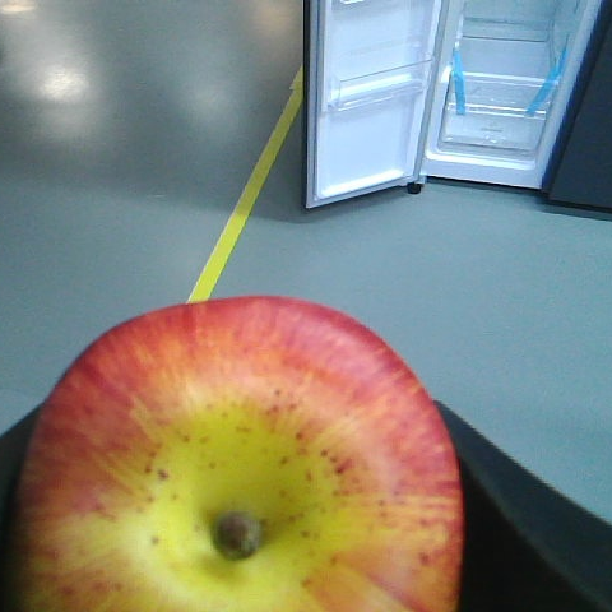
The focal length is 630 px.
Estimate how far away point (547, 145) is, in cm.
186.3
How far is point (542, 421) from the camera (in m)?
1.410
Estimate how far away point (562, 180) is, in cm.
184.7
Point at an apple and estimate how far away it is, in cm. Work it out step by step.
Position in the image: (239, 453)
Endpoints: (27, 453), (454, 453)
Span in the image = 454 - 27 = 427 px
Actual span ≈ 6.1 cm
Depth = focal length * actual span / span in the image = 630 * 6.1 / 427 = 9.0 cm
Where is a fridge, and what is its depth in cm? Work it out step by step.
Position in the image: (425, 88)
Endpoints: (305, 103), (568, 103)
Span in the image = 568 - 305 = 263 px
Actual span ≈ 74.9 cm
Depth = focal length * actual span / span in the image = 630 * 74.9 / 263 = 179.4 cm
